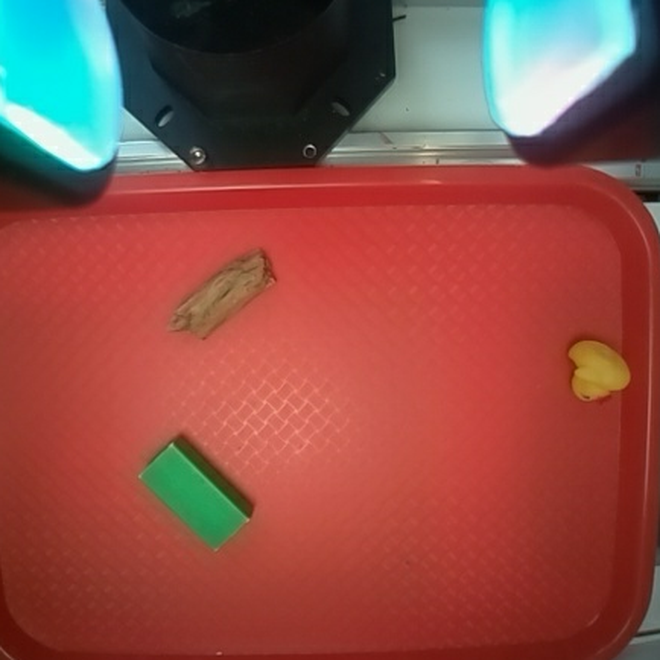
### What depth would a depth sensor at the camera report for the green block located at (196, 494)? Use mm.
I'd say 262mm.

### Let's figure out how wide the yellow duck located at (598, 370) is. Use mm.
28mm wide.

